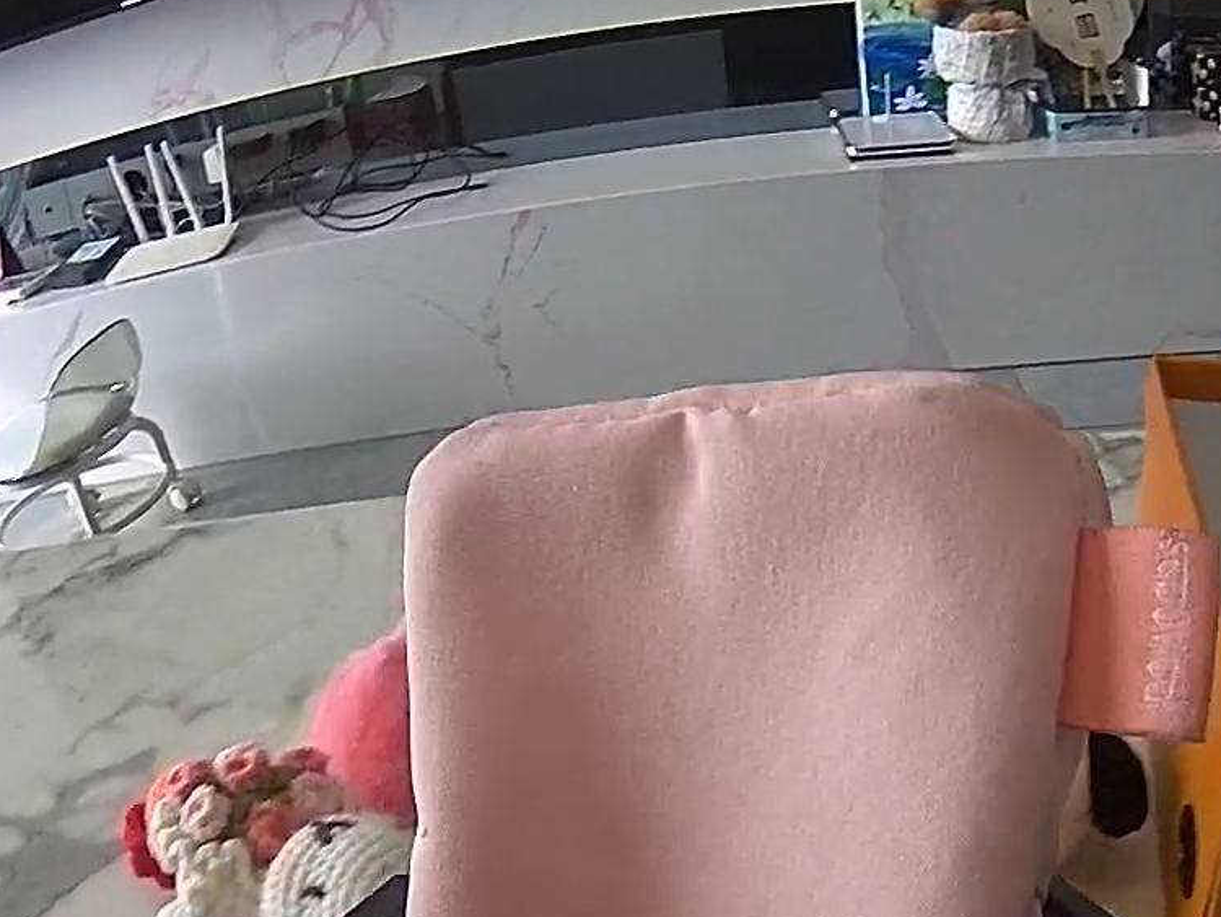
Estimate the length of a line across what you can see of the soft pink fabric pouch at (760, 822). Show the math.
Physical size ≈ 6.4 cm
Edge pixels: (421, 808), (1053, 835)
Apparent size = √((1053 - 421)² + (835 - 808)²) = 633 px
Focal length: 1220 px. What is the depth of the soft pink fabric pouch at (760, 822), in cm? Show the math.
Depth = focal length × physical size / apparent size = 1220 × 6.4 / 633 = 12.3 cm
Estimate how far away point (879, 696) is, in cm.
11.5
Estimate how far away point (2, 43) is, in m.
1.43
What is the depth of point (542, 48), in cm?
161.8
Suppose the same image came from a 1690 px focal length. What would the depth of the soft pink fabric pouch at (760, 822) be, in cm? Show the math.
Depth = focal length × physical size / apparent size = 1690 × 6.4 / 633 = 17.1 cm
